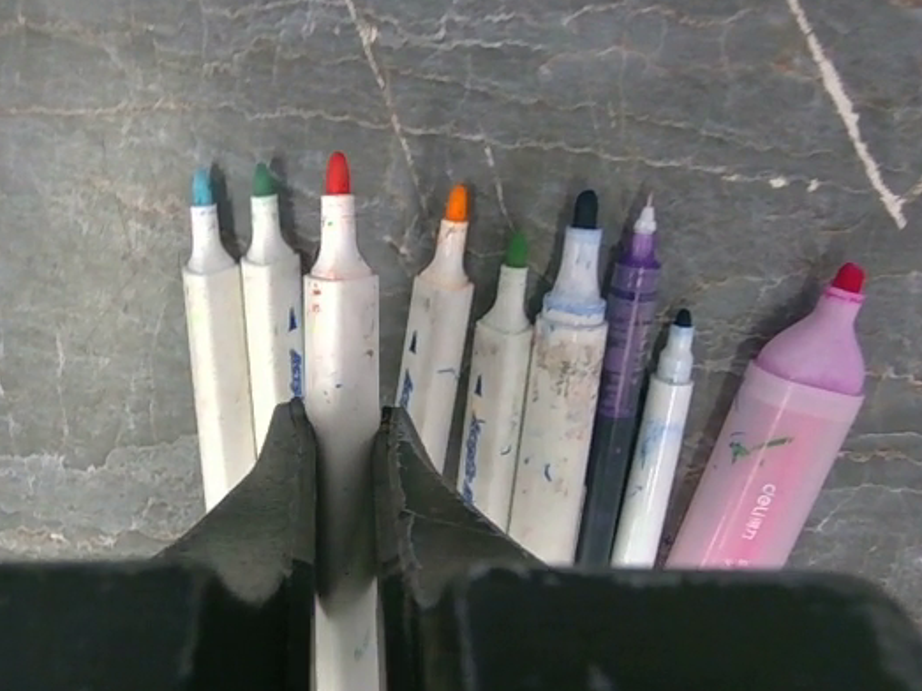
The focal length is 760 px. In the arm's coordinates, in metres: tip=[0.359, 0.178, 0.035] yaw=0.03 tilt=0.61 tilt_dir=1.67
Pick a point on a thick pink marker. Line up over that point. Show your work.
Thick pink marker: at (797, 402)
Going straight down, the gripper lands at: (353, 421)
Error right in the picture ≈ 0.090 m
Error up in the picture ≈ 0.002 m
Picture right, in the arm's axes = (cos(yaw), sin(yaw)) = (cos(0.03), sin(0.03)) = (1.000, 0.030)
Picture up, in the arm's axes = (-sin(yaw), cos(yaw)) = (-0.030, 1.000)
Move = error right · picture right + error up · picture up = 0.090 · (1.000, 0.030) + 0.002 · (-0.030, 1.000) = (0.090, 0.005) m
Target = tip + move = (0.359, 0.178) + (0.090, 0.005) = (0.449, 0.183) m
Distance to move = √(0.090² + 0.005²) = 0.090 m
Already lined up (within 0.02 m)? 0.090 ≥ 0.02, so no
